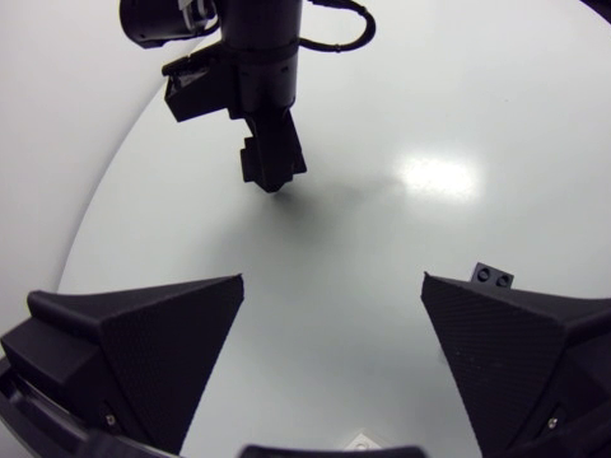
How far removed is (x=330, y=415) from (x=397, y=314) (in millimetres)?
98

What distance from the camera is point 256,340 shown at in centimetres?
24.2

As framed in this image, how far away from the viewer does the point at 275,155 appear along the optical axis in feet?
0.64

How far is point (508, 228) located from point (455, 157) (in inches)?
3.30

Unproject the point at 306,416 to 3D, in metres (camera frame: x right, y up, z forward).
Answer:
(-0.003, -0.153, 0.200)

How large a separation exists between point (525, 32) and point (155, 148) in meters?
0.62

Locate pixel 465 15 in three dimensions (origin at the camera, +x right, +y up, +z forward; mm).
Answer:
(244, 330, 308)

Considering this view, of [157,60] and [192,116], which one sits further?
[157,60]

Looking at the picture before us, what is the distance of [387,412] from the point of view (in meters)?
0.18

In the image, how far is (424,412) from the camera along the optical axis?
16.9 centimetres

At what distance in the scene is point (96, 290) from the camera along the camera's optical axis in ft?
1.19

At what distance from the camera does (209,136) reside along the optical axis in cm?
38.2

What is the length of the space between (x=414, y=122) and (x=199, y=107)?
20.6 cm

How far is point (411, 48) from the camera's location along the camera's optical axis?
1.025 ft

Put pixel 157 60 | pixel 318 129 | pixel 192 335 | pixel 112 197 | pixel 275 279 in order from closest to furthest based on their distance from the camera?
pixel 192 335
pixel 275 279
pixel 318 129
pixel 112 197
pixel 157 60

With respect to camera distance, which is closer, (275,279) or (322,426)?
(322,426)

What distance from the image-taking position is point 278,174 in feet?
0.64

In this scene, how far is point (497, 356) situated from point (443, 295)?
0.04m

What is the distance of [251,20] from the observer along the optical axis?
14.1 centimetres

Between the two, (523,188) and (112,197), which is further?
(112,197)

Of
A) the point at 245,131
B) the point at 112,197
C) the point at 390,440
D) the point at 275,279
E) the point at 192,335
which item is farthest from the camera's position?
the point at 112,197

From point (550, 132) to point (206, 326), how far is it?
325 millimetres

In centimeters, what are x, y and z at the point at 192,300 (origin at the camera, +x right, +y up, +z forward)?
(-3.2, -2.0, 7.5)
